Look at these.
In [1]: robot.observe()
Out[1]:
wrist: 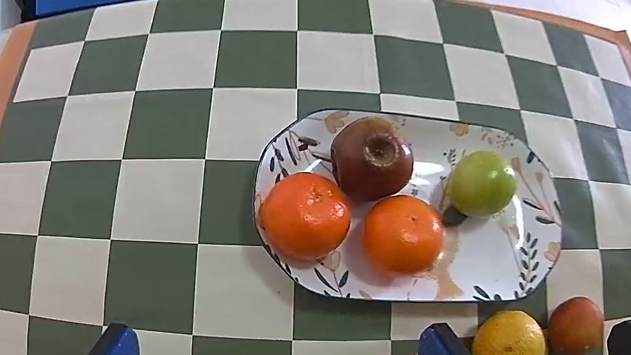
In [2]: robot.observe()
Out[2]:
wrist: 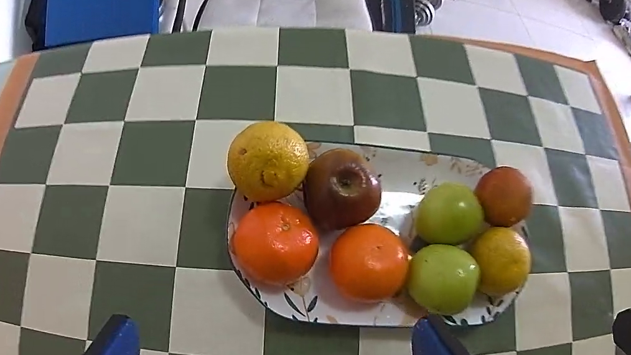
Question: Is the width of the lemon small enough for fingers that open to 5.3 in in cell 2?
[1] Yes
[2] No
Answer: 1

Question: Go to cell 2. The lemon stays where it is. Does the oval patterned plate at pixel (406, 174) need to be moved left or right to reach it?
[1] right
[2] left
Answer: 2

